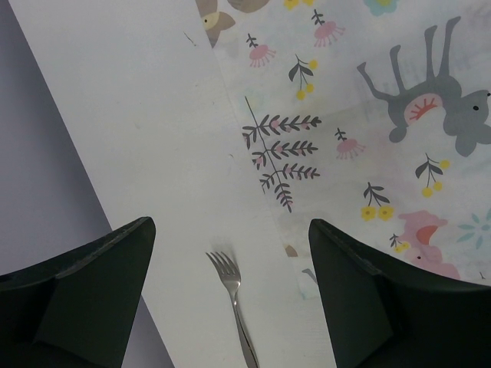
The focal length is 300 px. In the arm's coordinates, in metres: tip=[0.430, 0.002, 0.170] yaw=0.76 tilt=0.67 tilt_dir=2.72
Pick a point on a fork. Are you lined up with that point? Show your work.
Fork: pixel (232, 287)
Going straight down, the gripper lands at: (282, 166)
Offset right in the image ~ -0.055 m
Offset up in the image ~ -0.151 m
Image right, in the arm's axes = (cos(yaw), sin(yaw)) = (cos(0.76), sin(0.76)) = (0.725, 0.689)
Image up, in the arm's axes = (-sin(yaw), cos(yaw)) = (-0.689, 0.725)
Move = offset right * image right + offset up * image up = -0.055 * (0.725, 0.689) + (-0.151) * (-0.689, 0.725) = (0.064, -0.147) m
Goal = tip + move = (0.430, 0.002) + (0.064, -0.147) = (0.494, -0.145) m
Distance to move = sqrt(0.064**2 + (-0.147)**2) = 0.160 m
Lined up (within 0.02 m)? 0.160 >= 0.02, so no
